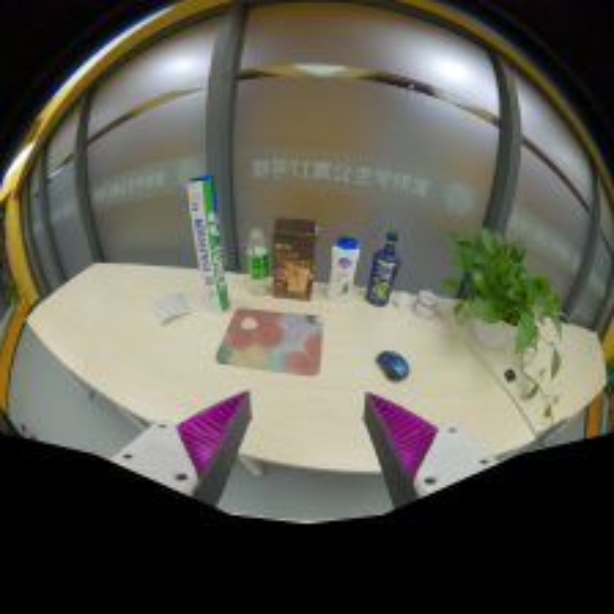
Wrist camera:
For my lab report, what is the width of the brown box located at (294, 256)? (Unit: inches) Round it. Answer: About 4in.
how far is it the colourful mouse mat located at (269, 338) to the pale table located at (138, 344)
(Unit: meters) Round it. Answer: About 0.40m.
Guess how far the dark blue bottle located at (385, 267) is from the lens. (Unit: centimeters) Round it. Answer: About 66cm.
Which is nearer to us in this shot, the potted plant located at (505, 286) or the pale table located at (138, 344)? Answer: The potted plant.
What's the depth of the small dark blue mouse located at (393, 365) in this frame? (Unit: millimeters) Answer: About 522mm.
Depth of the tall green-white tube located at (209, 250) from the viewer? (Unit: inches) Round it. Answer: About 22in.
